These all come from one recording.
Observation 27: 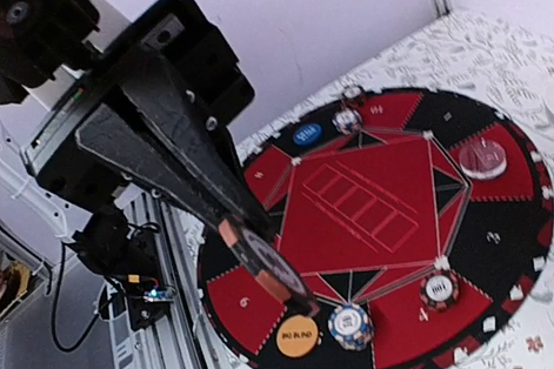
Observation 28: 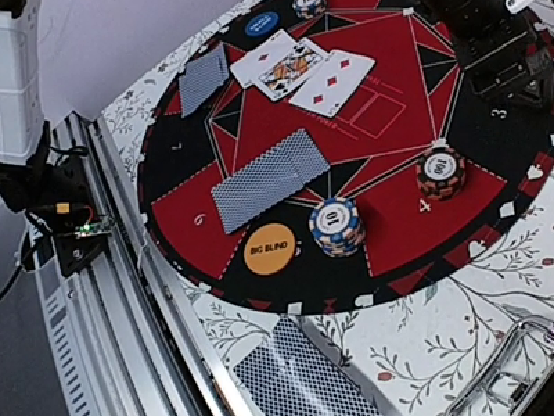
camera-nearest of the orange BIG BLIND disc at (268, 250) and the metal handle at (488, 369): the metal handle
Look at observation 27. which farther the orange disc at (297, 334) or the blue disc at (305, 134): the blue disc
